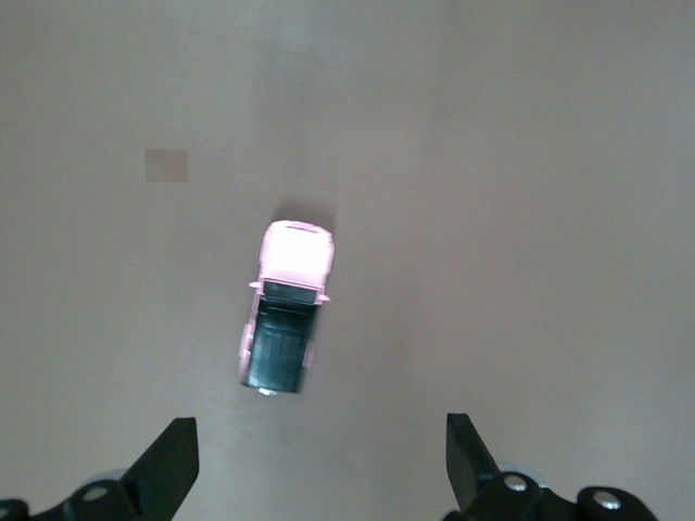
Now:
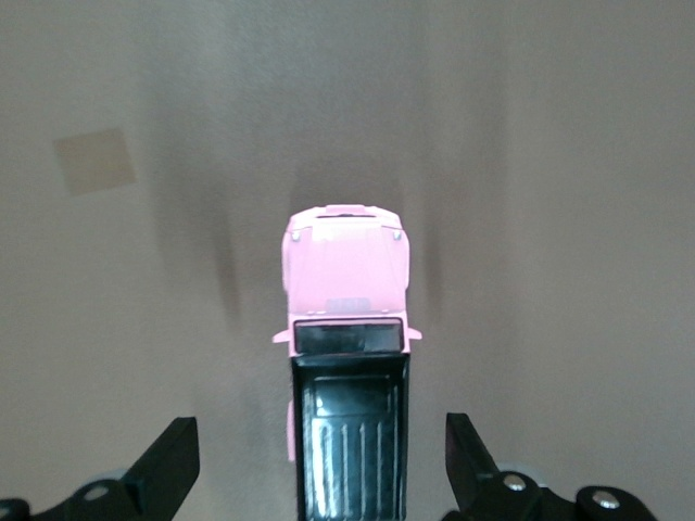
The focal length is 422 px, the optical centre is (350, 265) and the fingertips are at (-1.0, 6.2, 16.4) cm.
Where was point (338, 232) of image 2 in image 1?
[296, 237]
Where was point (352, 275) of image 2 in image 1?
[299, 260]
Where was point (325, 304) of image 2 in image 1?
[281, 273]
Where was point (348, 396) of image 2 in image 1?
[283, 320]
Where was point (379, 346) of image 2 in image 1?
[304, 299]
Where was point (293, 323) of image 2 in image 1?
[263, 279]
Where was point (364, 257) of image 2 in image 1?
[307, 253]
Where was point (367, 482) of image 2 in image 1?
[282, 367]
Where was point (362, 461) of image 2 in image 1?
[282, 356]
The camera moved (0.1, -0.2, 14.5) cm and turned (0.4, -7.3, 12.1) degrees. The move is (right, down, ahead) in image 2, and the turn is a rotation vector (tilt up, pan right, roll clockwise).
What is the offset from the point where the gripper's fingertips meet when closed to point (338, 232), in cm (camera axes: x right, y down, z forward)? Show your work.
Match in image 1: (296, 237)
Lens distortion: small, but the point shifts too little to triangulate reliably
Depth ≈ 15.9 cm
Right of the camera = (x − centre x) × depth / focal length = (338 − 350) × 15.9 / 422 = -0.5 cm
Down from the camera = (y − centre y) × depth / focal length = (232 − 265) × 15.9 / 422 = -1.2 cm
Offset = (right, down, depth) − fingertips = (-0.5, -1.2, 15.9) − (-1.0, 6.2, 16.4) = (0.5, -7.4, -0.5) cm
Is that point where the fingertips would close? no
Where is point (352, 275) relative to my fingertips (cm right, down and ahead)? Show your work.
Match in image 1: (299, 260)
Lens distortion: small
Without the rotation = (299, 260) rotated by (-0.4, 7.3, -12.1) degrees = (353, 268)
Disparity in y = 268 − 275 = -7 px, too small to triangulate
Depth ≈ 15.8 cm
Right of the camera = (x − centre x) × depth / focal length = (352 − 350) × 15.8 / 422 = 0.1 cm
Down from the camera = (y − centre y) × depth / focal length = (275 − 265) × 15.8 / 422 = 0.4 cm
Offset = (right, down, depth) − fingertips = (0.1, 0.4, 15.8) − (-1.0, 6.2, 16.4) = (1.1, -5.8, -0.6) cm
Is that point where the fingertips would close? no
